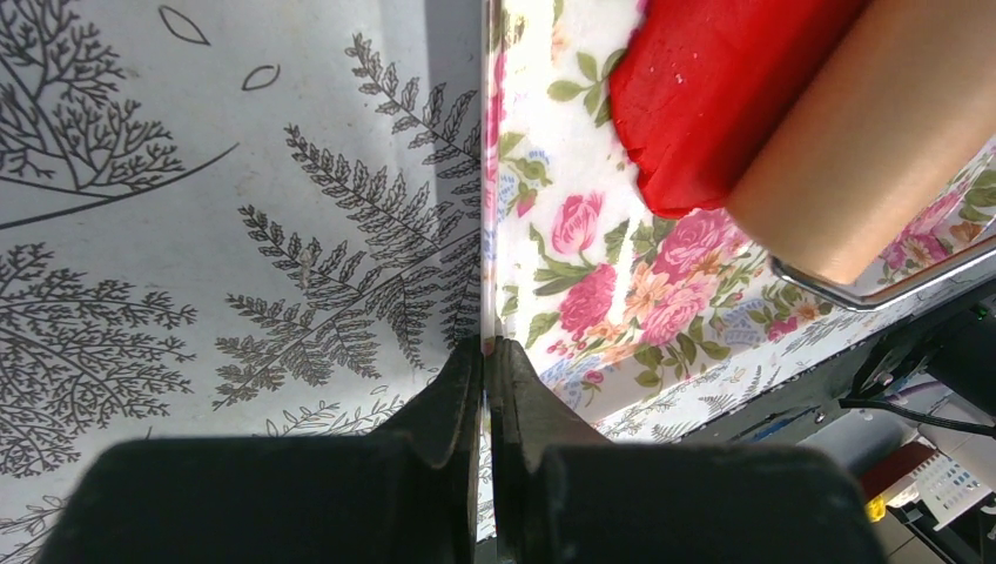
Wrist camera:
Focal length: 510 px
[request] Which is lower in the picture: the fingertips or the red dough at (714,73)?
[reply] the fingertips
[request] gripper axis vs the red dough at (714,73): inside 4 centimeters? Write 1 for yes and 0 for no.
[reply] 0
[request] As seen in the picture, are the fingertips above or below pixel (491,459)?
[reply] above
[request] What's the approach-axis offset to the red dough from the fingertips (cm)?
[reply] around 3.5 centimeters
